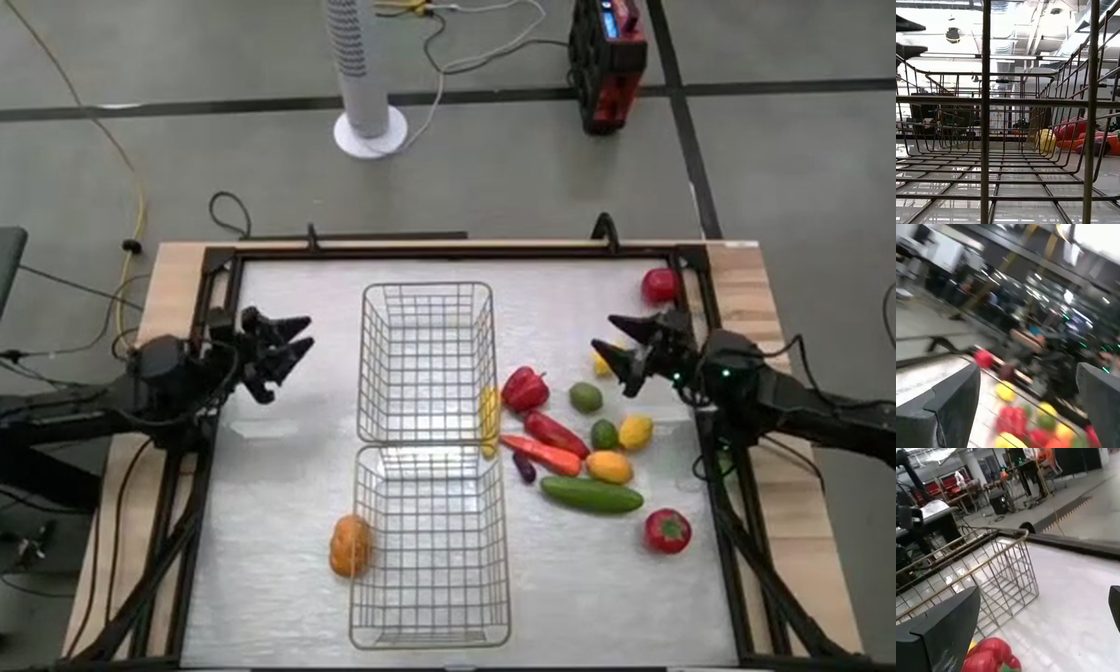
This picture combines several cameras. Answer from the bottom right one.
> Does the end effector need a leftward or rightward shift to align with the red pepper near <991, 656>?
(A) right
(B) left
B
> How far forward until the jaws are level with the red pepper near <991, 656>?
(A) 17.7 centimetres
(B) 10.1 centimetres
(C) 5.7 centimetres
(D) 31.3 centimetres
C
